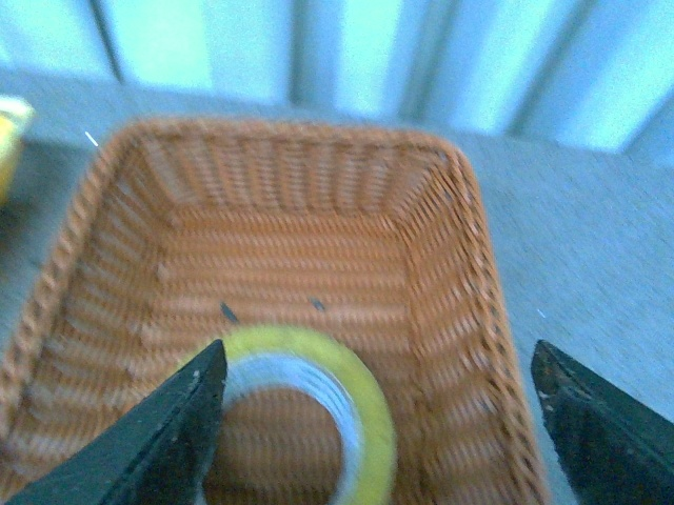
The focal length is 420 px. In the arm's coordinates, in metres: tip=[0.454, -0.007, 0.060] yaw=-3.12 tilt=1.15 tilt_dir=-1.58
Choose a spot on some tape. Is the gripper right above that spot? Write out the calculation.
Tape: at (268, 357)
Spot straight below the gripper: (325, 464)
Gap right in the picture ≈ -0.035 m
Gap up in the picture ≈ 0.052 m
Picture right, in the arm's axes = (cos(yaw), sin(yaw)) = (cos(-3.12), sin(-3.12)) = (-1.000, -0.022)
Picture up, in the arm's axes = (-sin(yaw), cos(yaw)) = (0.022, -1.000)
Move = gap right × picture right + gap up × picture up = -0.035 × (-1.000, -0.022) + 0.052 × (0.022, -1.000) = (0.036, -0.051) m
Target = tip + move = (0.454, -0.007) + (0.036, -0.051) = (0.490, -0.058) m
Length of the move = √(0.036² + (-0.051)²) = 0.062 m
Lined up (within 0.02 m)? 0.062 ≥ 0.02, so no
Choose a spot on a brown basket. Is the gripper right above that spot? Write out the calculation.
Brown basket: at (263, 218)
Spot straight below the gripper: (325, 464)
Gap right in the picture ≈ -0.050 m
Gap up in the picture ≈ 0.157 m
Picture right, in the arm's axes = (cos(yaw), sin(yaw)) = (cos(-3.12), sin(-3.12)) = (-1.000, -0.022)
Picture up, in the arm's axes = (-sin(yaw), cos(yaw)) = (0.022, -1.000)
Move = gap right × picture right + gap up × picture up = -0.050 × (-1.000, -0.022) + 0.157 × (0.022, -1.000) = (0.053, -0.156) m
Target = tip + move = (0.454, -0.007) + (0.053, -0.156) = (0.507, -0.163) m
Length of the move = √(0.053² + (-0.156)²) = 0.165 m
Lined up (within 0.02 m)? 0.165 ≥ 0.02, so no
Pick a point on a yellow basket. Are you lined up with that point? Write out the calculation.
Yellow basket: at (15, 110)
Spot straight below the gripper: (325, 464)
Gap right in the picture ≈ -0.244 m
Gap up in the picture ≈ 0.229 m
Picture right, in the arm's axes = (cos(yaw), sin(yaw)) = (cos(-3.12), sin(-3.12)) = (-1.000, -0.022)
Picture up, in the arm's axes = (-sin(yaw), cos(yaw)) = (0.022, -1.000)
Move = gap right × picture right + gap up × picture up = -0.244 × (-1.000, -0.022) + 0.229 × (0.022, -1.000) = (0.249, -0.224) m
Target = tip + move = (0.454, -0.007) + (0.249, -0.224) = (0.703, -0.231) m
Length of the move = √(0.249² + (-0.224)²) = 0.335 m
Lined up (within 0.02 m)? 0.335 ≥ 0.02, so no
